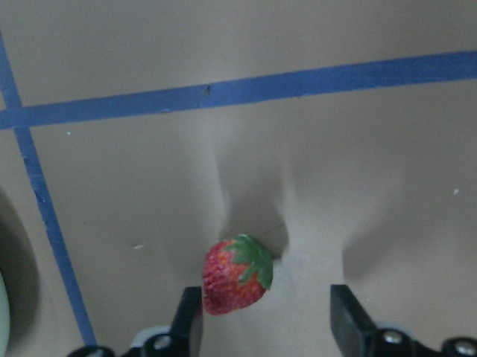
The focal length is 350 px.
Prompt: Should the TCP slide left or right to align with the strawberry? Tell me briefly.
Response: Left for the strawberry.

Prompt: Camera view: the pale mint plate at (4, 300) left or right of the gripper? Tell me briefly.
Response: Should be left.

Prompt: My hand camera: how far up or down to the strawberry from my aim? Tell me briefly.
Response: 2.1cm up.

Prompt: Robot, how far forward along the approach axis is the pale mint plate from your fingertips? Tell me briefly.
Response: 2.6cm.

